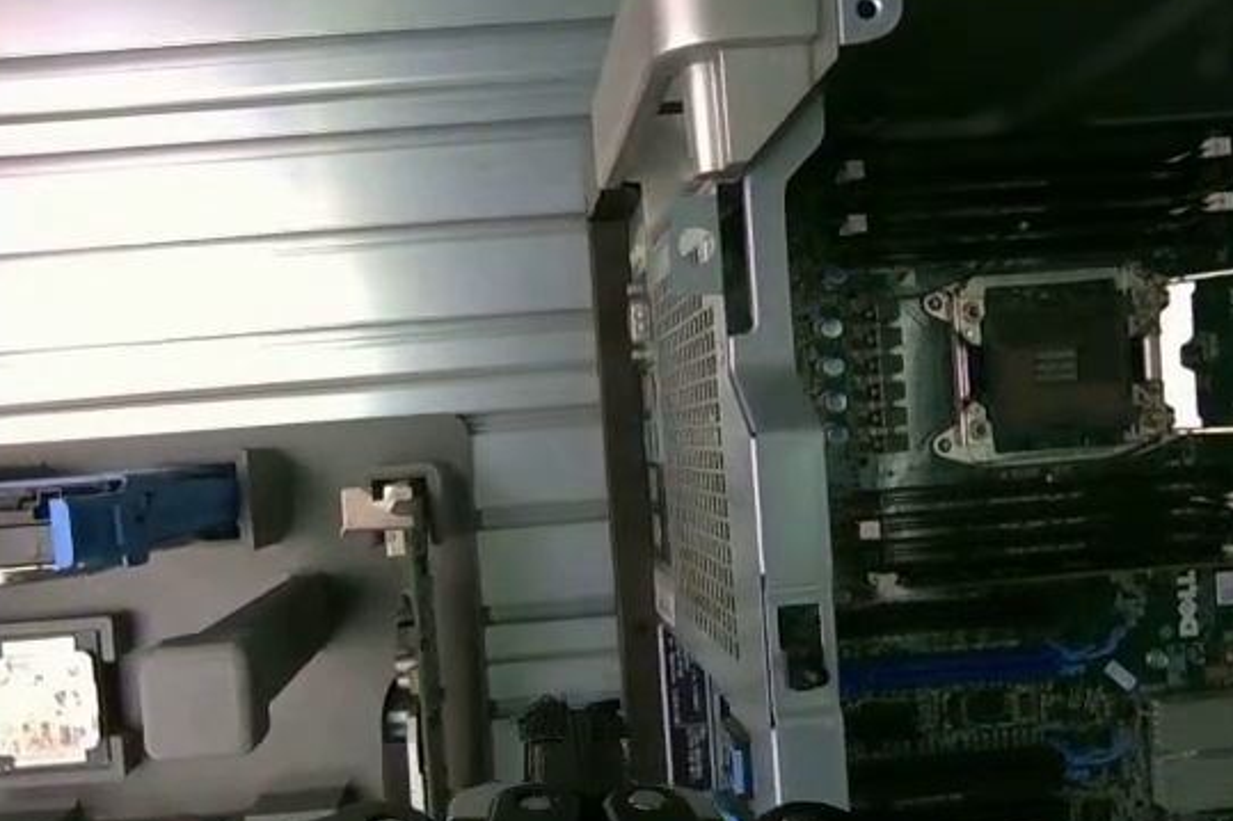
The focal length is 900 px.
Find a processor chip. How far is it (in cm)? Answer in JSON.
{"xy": [1055, 341], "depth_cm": 35.4}
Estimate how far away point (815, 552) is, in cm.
20.4
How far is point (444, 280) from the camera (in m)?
0.369
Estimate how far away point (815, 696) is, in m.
0.205
